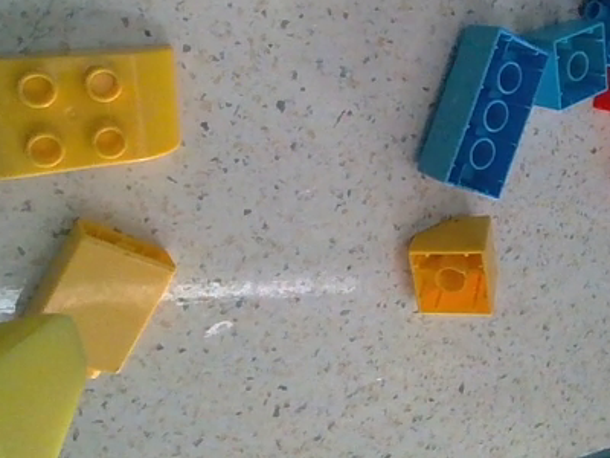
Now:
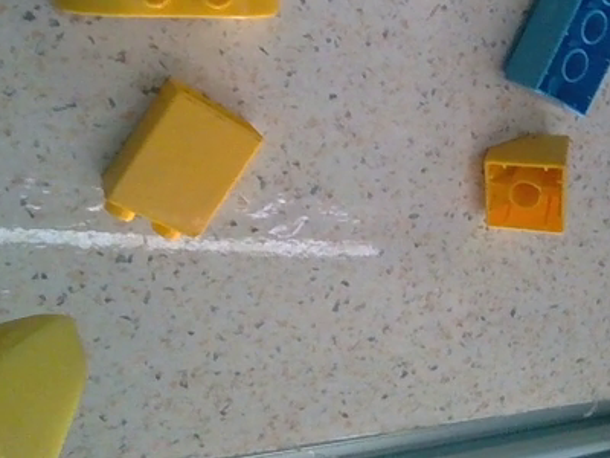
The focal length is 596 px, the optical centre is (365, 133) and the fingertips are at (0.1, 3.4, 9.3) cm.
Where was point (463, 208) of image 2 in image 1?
[395, 297]
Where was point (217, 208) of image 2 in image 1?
[137, 338]
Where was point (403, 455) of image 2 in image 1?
out of view
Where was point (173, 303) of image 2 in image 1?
[103, 435]
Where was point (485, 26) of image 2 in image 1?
[393, 124]
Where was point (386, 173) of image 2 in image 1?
[311, 275]
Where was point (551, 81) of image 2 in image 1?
[462, 170]
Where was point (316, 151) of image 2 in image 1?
[237, 266]
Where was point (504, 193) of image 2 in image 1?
[431, 279]
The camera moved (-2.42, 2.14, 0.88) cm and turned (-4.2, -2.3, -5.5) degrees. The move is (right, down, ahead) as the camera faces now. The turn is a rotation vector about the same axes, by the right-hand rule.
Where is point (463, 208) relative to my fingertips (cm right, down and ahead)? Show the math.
In image 1: (395, 297)
Lens distortion: small
With the camera's turn undone = (395, 297) rotated by (4.2, 2.3, 5.5) degrees = (405, 254)
Parallax in x = 405 - 463 = -58 px
Pixels from centre = 405 - 365 = 40 px
Depth = (focal length * move right - pixels from centre * move ahead) / parallax = (596 * (-2.42) - 40 * 0.88) / (-58) = (-1442.32 - 35.2) / (-58) = -1477.52 / (-58) = 25.5 cm
Right of the camera = (x - centre x) * depth / focal length = (463 - 365) * 25.5 / 596 = 4.2 cm
Down from the camera = (y - centre y) * depth / focal length = (208 - 133) * 25.5 / 596 = 3.2 cm
From the fingertips = (right, down, depth) - fingertips = (4.2, 3.2, 25.5) - (0.1, 3.4, 9.3) = (4.1, -0.2, 16.2) cm
Between the fingers? no
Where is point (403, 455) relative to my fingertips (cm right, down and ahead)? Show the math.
In image 1: out of view, so can't triangulate
Estimated depth: about 28.9 cm
Right of the camera: about 1.8 cm
Down from the camera: about 15.8 cm
From the fingertips = (right, down, depth) - fingertips = (1.8, 15.8, 28.9) - (0.1, 3.4, 9.3) = (1.7, 12.4, 19.6) cm
Between the fingers? no
